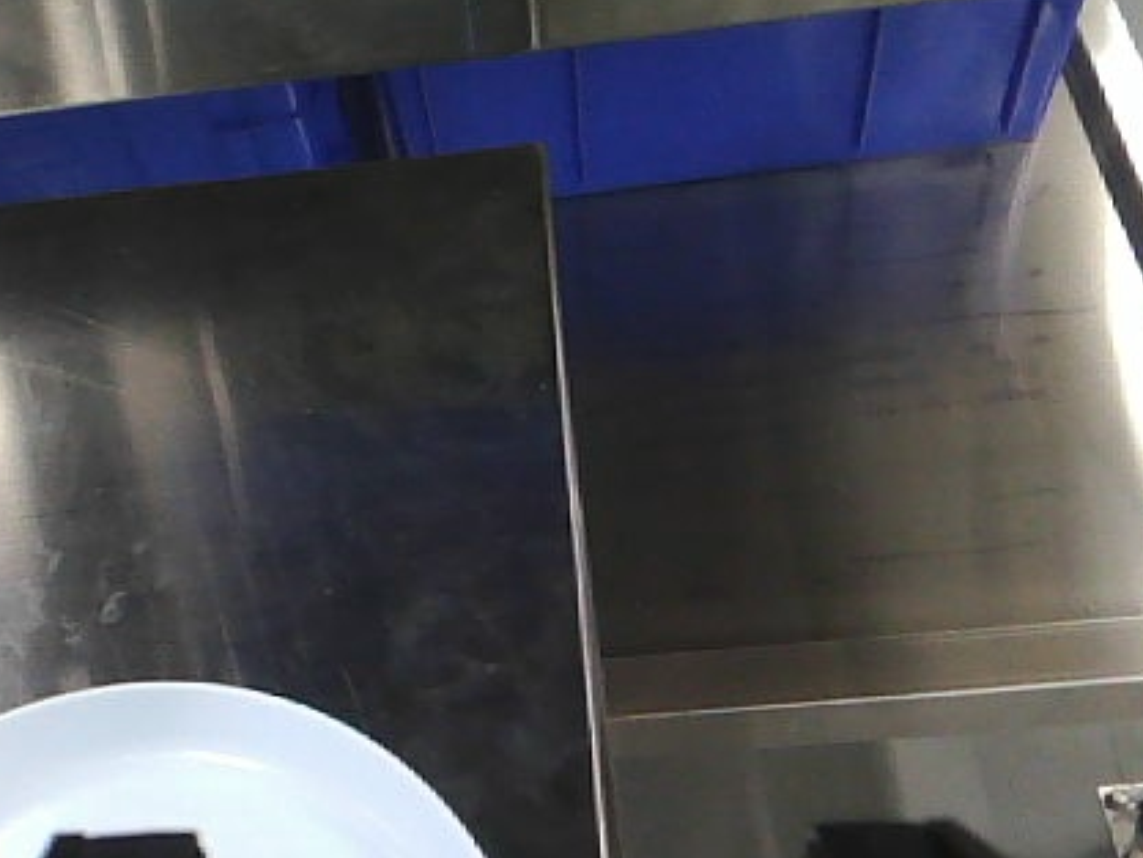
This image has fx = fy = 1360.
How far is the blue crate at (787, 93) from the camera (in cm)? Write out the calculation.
Physical size ≈ 45.9 cm
Endpoints: (392, 143), (1064, 59)
Size in pixels = √((1064 - 392)² + (143 - 59)²) = 677 px
Distance from the camera = focal length × physical size / size in pixels = 1360 × 45.9 / 677 = 92.2 cm
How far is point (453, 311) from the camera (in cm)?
40.5
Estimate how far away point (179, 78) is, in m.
0.397
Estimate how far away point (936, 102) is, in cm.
96.0
